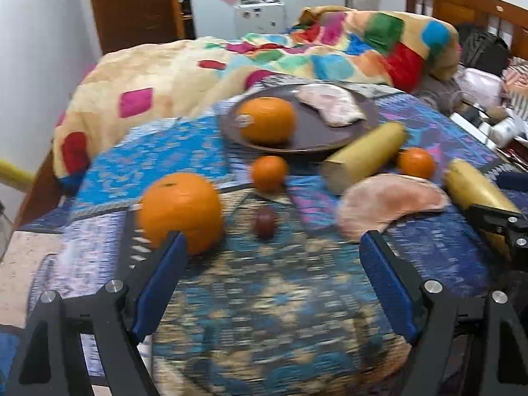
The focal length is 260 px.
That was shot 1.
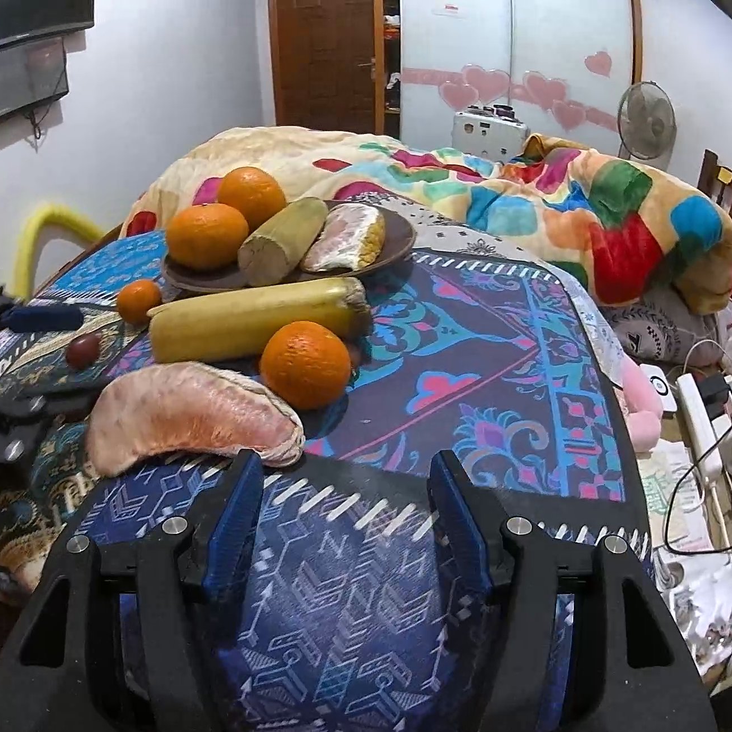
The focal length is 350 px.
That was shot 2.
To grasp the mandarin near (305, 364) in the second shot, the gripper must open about four centimetres.
